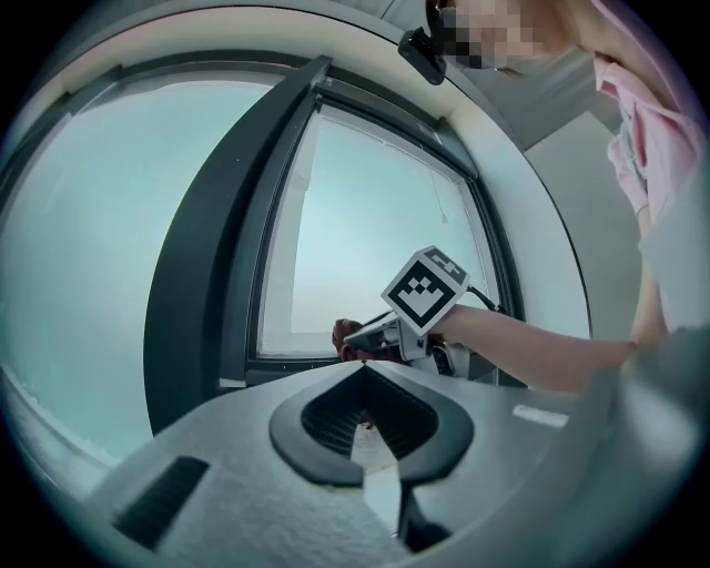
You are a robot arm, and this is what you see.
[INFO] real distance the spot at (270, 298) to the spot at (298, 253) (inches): 4
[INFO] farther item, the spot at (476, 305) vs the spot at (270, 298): spot at (476, 305)
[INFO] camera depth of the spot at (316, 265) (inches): 13
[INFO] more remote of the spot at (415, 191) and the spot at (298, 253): spot at (415, 191)
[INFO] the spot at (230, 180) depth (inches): 7
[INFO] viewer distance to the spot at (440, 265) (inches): 6
